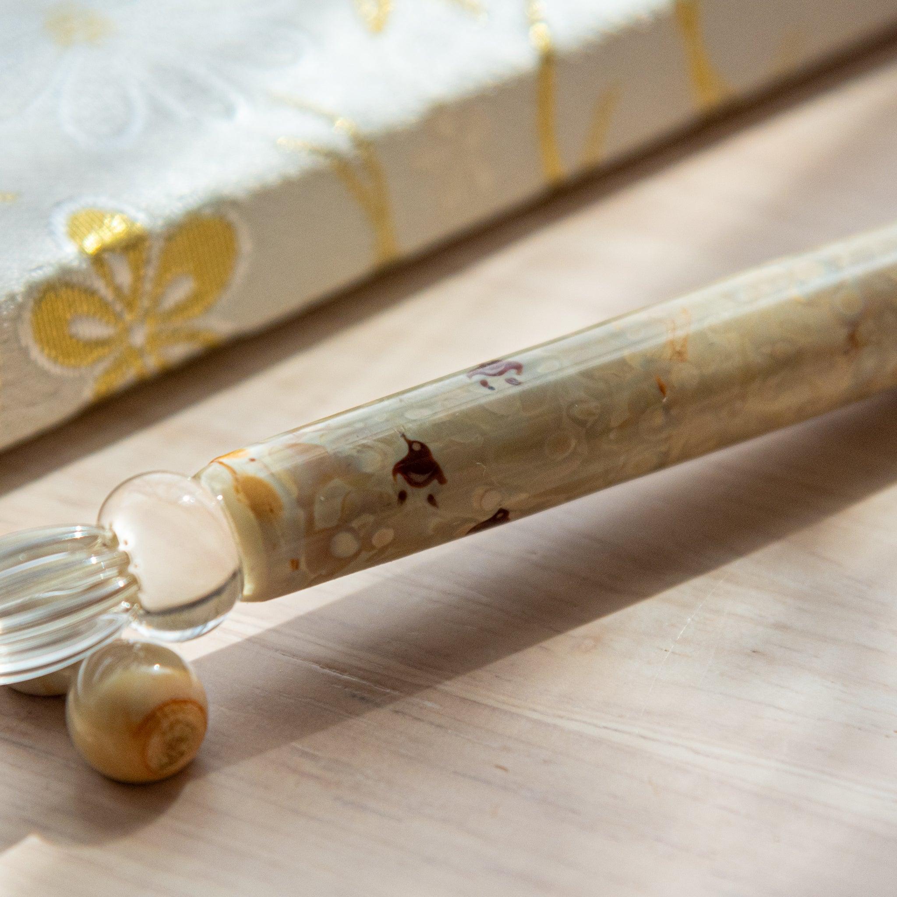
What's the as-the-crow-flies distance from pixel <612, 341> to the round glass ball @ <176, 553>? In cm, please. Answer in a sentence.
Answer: I'd say 3.6cm.
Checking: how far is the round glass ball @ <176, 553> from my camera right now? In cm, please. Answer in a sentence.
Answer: I'd estimate 10.4cm.
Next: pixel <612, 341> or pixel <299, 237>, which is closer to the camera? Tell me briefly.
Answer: Pixel <612, 341>.
